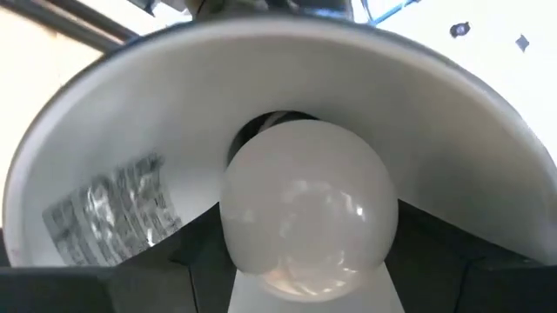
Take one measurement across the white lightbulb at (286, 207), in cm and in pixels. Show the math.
Actual size ≈ 5.1 cm
Endpoints: (221, 196), (397, 226)
Size in the image = √((397 − 221)² + (226 − 196)²) = 179 px
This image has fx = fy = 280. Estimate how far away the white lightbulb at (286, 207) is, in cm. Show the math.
Distance from the camera = focal length × actual size ÷ size in the image = 280 × 5.1 ÷ 179 = 8.0 cm
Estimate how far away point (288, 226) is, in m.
0.07
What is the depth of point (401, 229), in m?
0.08
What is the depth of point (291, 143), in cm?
8.1
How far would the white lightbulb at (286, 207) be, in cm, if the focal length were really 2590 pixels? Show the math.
Distance from the camera = focal length × actual size ÷ size in the image = 2590 × 5.1 ÷ 179 = 73.8 cm
